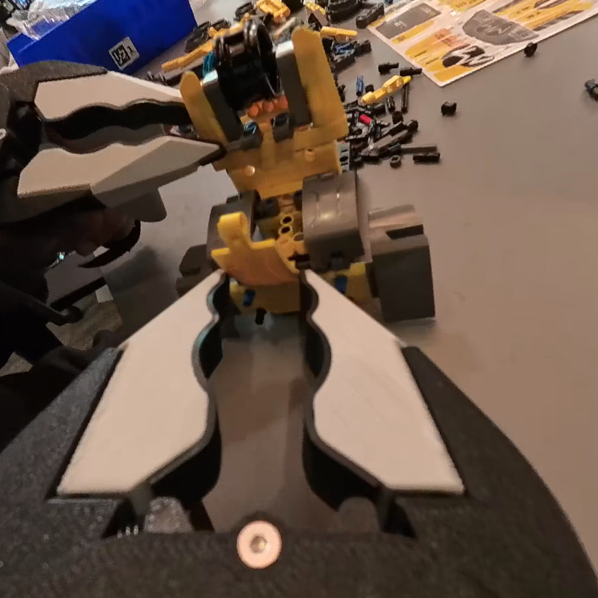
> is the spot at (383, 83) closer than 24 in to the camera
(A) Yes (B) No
A
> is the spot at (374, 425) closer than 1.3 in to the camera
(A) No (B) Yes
A
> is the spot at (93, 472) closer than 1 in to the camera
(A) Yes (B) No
B
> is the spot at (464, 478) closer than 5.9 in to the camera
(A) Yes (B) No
A
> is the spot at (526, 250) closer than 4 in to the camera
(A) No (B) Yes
A
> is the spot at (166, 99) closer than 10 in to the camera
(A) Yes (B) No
A
